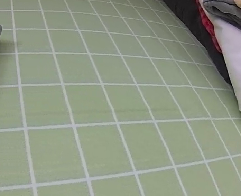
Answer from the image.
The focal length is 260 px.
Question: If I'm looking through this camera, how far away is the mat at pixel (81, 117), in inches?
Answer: Its depth is about 8.2 in.

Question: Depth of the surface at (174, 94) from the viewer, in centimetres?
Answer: Looks like 27.4 cm.

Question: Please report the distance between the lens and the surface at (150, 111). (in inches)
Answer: It's about 9.5 in away.

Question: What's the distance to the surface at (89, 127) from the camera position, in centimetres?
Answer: The depth is 20.3 cm.

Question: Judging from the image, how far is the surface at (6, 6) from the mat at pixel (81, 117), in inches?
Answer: 7.9 in or so.

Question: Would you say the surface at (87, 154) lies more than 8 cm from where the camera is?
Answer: Yes

